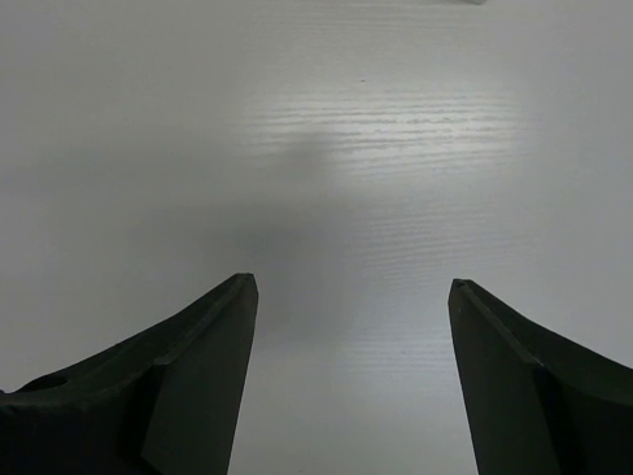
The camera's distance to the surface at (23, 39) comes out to 30.0 centimeters.
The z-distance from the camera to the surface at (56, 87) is 30.5 centimeters.
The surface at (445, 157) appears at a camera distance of 31.5 centimeters.
